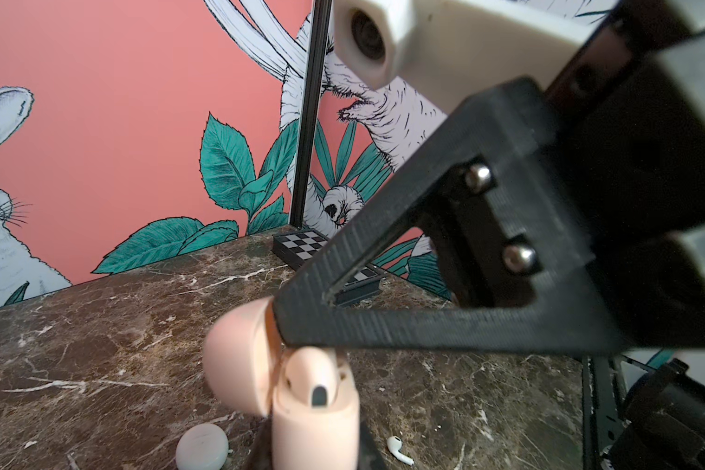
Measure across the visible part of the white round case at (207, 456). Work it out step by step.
True size ~ 5.0 cm
Opposite edges: (182, 435), (221, 468)
Apparent size = sqrt((221 - 182)**2 + (468 - 435)**2) = 51 px
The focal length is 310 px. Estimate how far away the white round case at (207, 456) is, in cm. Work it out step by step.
Distance = focal length * true size / apparent size = 310 * 5.0 / 51 = 30.4 cm
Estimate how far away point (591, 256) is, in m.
0.069
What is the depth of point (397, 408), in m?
0.407
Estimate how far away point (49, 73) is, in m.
0.447
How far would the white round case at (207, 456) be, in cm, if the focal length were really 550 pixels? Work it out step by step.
Distance = focal length * true size / apparent size = 550 * 5.0 / 51 = 53.9 cm
